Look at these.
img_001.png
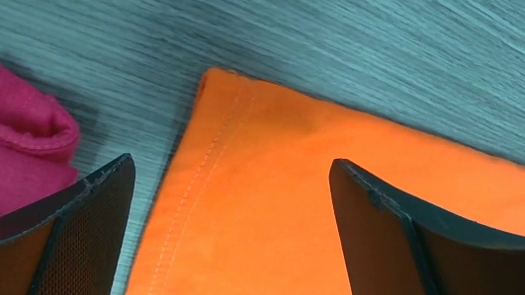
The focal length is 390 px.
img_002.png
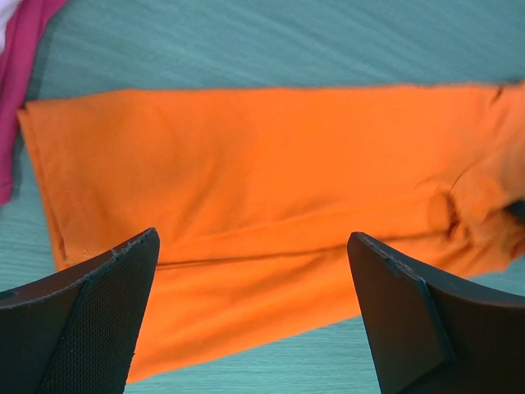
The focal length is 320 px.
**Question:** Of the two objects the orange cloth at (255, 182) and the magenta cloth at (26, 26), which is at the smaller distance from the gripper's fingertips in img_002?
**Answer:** The orange cloth

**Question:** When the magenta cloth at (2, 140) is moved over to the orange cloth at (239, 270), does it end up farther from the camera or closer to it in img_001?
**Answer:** Farther

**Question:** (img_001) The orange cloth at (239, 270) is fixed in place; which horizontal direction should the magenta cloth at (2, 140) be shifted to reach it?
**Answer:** Right

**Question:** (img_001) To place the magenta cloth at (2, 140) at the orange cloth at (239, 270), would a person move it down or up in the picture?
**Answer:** Down

